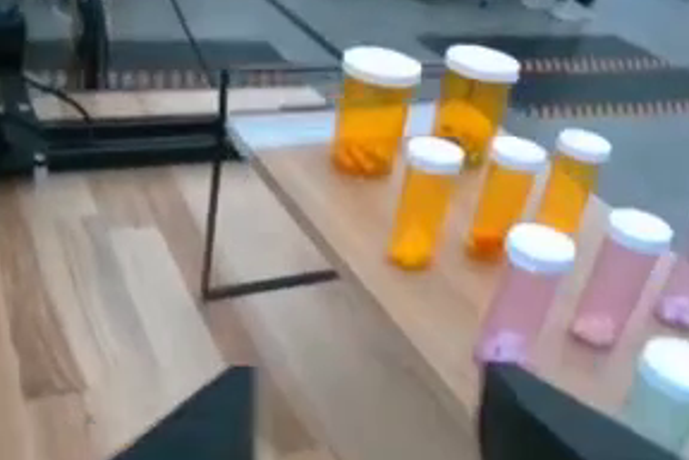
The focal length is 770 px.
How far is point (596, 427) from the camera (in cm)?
8.3
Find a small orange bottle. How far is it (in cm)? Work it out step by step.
Location: (517, 156)
Endpoints: (473, 254), (524, 140)
Span in pixels = √((524 - 473)² + (254 - 140)²) = 125 px
True span ≈ 6.5 cm
Distance from the camera = focal length · true span / span in pixels = 770 · 6.5 / 125 = 40.0 cm
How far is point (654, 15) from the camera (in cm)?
458.2
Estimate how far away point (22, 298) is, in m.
0.564
